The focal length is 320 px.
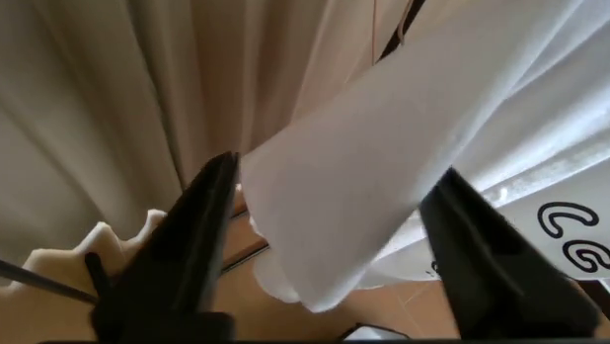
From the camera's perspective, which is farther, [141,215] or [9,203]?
[141,215]

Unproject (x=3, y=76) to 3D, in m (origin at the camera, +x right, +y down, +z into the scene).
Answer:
(-0.468, -0.148, 0.487)

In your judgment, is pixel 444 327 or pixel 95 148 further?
pixel 444 327

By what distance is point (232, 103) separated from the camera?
864mm

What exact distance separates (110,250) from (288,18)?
1004 mm

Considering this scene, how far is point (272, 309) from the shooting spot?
1.148 metres

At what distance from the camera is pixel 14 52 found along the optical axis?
46.8 centimetres

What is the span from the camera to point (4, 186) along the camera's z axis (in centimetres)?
67.2

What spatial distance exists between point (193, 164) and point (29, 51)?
554 millimetres

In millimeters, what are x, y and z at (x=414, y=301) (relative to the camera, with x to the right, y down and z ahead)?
(426, 508, 1254)

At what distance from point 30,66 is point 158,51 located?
7.83 inches

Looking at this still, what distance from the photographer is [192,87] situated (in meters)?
0.736

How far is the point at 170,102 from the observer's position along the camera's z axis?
72.0 centimetres

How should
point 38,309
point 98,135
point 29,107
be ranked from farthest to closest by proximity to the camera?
point 38,309 → point 98,135 → point 29,107

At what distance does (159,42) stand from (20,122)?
0.957 ft

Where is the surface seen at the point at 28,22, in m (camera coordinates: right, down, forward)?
(-0.396, -0.214, 0.450)

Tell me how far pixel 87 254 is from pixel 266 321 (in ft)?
2.222

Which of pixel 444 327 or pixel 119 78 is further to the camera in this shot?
pixel 444 327

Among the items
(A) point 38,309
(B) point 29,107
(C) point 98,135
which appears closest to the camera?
(B) point 29,107

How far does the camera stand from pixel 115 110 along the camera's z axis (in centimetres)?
67.8

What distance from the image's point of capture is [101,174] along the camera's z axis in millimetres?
822

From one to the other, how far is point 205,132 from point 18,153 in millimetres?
420

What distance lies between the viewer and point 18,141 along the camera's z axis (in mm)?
603
